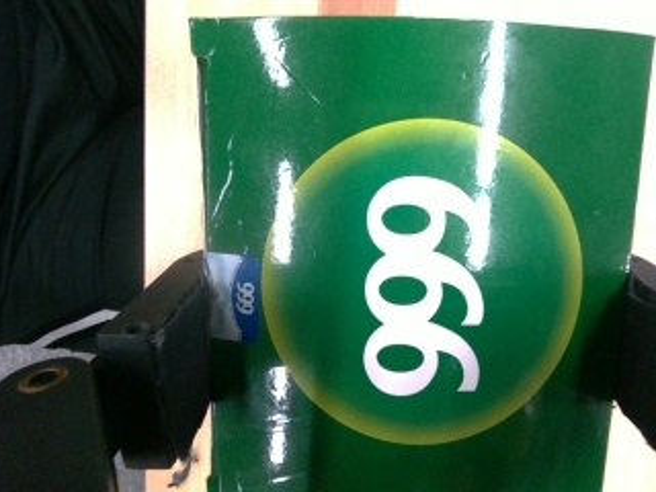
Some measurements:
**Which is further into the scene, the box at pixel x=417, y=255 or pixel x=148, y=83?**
I think pixel x=148, y=83.

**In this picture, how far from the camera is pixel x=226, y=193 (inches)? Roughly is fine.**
3 inches.

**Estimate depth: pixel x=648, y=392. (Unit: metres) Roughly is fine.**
0.07 metres.

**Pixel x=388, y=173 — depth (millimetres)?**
Pixel x=388, y=173 sits about 70 millimetres away.

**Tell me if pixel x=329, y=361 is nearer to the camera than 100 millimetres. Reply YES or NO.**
YES.

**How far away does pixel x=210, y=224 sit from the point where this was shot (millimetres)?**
It's about 77 millimetres away.

